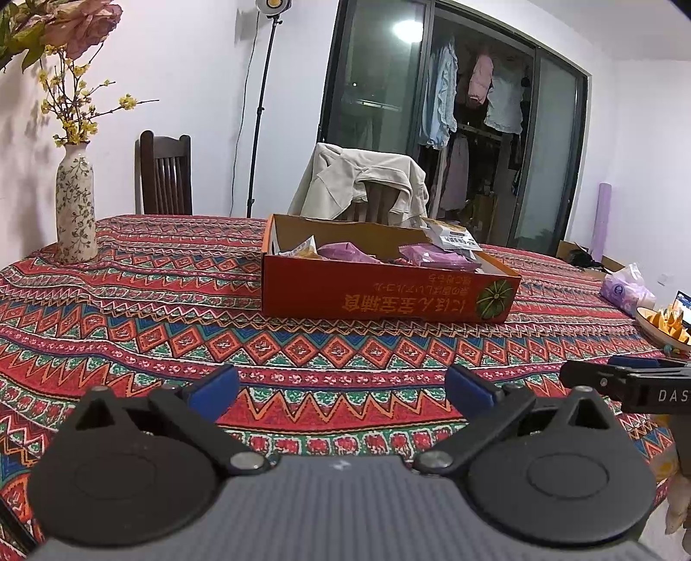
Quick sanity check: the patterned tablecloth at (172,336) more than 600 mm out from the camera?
no

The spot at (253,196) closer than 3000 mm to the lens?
yes

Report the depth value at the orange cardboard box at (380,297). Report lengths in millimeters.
356

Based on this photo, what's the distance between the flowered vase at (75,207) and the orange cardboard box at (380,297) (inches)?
18.5

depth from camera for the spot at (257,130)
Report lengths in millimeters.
1699

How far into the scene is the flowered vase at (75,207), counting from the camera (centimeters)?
35.8

